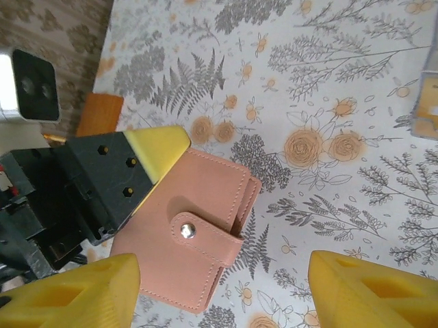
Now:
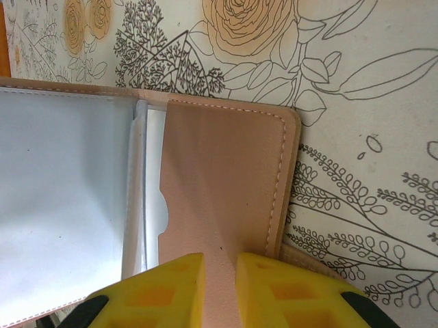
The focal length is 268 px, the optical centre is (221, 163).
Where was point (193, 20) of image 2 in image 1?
[279, 150]
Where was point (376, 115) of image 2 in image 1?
[337, 188]
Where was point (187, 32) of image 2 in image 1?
[275, 153]
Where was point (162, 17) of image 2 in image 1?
[264, 145]
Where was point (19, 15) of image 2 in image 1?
[143, 110]
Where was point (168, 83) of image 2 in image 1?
[262, 169]
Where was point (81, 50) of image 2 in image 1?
[204, 143]
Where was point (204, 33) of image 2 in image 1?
[283, 155]
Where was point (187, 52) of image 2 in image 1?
[275, 160]
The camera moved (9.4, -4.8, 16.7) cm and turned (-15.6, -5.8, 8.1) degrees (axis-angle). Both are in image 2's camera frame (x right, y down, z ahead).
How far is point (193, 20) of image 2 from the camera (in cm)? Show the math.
In image 1: (279, 150)
Lens distortion: small
With the camera's turn undone = (279, 150) rotated by (15.6, 5.8, -8.1) degrees = (304, 62)
Disparity in x = 304 - 193 = 111 px
Pixels from centre = 304 - 221 = 83 px
Depth = (focal length * move right - pixels from centre * move ahead) / disparity = (268 * 9.4 - 83 * 16.7) / 111 = (2519.2 - 1386.1) / 111 = 1133.1 / 111 = 10.2 cm
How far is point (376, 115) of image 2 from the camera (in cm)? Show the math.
In image 1: (337, 188)
Lens distortion: small
With the camera's turn undone = (337, 188) rotated by (15.6, 5.8, -8.1) degrees = (371, 94)
Disparity in y = 94 - 115 = -21 px
Pixels from centre = 94 - 163 = -69 px
Depth = (focal length * move down - pixels from centre * move ahead) / disparity = (268 * (-4.8) - (-69) * 16.7) / (-21) = (-1286.4 - (-1152.3)) / (-21) = -134.1 / (-21) = 6.4 cm
